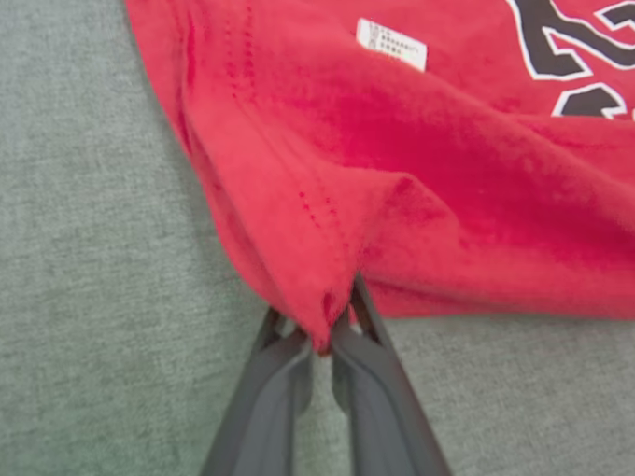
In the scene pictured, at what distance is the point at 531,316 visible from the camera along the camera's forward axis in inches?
5.16

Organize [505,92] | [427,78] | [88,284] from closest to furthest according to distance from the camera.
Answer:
1. [88,284]
2. [427,78]
3. [505,92]

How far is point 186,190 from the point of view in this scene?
0.12m

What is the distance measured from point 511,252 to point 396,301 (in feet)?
0.12

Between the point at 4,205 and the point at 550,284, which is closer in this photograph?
the point at 4,205

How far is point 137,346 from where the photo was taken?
0.10 m

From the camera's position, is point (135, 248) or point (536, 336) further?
point (536, 336)

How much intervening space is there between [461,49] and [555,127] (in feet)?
0.14

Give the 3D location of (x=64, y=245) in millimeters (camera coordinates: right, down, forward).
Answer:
(-58, 2, 104)

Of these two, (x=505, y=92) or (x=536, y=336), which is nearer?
(x=536, y=336)

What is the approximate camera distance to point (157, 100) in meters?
0.12

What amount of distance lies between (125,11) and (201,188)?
0.231 ft

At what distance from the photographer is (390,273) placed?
117mm

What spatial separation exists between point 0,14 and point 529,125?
0.546 feet

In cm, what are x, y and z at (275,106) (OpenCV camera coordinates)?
(-1.2, -3.7, 12.7)

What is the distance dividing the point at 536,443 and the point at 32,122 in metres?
0.15

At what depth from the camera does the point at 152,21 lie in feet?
0.44

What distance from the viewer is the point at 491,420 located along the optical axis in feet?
0.39

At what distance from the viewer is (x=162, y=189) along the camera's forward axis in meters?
0.11

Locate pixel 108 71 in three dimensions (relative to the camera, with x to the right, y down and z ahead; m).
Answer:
(-0.060, -0.047, 0.127)

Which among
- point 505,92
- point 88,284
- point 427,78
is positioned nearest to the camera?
point 88,284

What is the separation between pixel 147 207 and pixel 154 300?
2.3cm

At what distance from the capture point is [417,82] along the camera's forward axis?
125mm
